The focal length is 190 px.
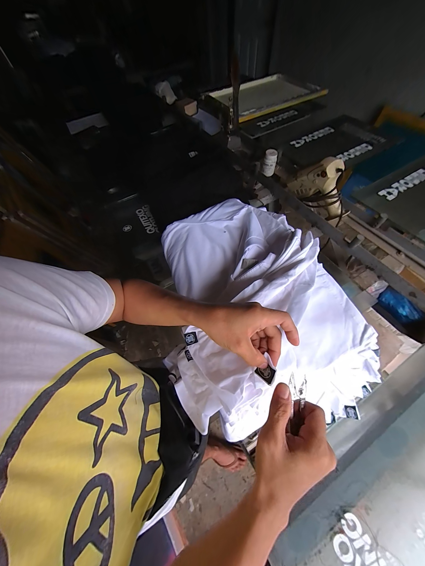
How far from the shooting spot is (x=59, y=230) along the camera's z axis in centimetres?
129.8

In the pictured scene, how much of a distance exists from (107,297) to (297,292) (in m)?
0.35

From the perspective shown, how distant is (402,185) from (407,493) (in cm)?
114.5

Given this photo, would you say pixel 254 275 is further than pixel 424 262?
No

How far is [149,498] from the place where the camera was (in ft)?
1.03

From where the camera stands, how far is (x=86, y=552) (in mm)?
194

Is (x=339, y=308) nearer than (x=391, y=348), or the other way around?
(x=339, y=308)

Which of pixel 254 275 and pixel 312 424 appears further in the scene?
pixel 254 275

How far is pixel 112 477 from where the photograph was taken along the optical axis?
0.25m

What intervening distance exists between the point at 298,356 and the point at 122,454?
0.36m

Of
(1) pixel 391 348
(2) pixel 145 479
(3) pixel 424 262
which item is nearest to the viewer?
(2) pixel 145 479

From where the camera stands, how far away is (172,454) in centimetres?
34.4

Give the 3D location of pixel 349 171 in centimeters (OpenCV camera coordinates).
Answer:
(146.9, -120.6, 201.3)

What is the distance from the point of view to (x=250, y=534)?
200 mm

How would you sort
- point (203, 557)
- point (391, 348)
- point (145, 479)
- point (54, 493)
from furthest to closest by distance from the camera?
1. point (391, 348)
2. point (145, 479)
3. point (203, 557)
4. point (54, 493)

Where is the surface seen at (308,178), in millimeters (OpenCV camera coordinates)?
(394, -430, 768)

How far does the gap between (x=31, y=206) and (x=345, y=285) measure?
2.00 metres

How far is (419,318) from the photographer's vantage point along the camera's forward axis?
52.20 inches

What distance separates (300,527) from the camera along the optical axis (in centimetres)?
35.9

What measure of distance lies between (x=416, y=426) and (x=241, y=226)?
64.4 centimetres

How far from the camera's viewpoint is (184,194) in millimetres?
771

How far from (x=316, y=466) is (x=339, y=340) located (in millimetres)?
294

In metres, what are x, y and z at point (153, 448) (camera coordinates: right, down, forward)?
(-0.105, 0.292, 0.331)
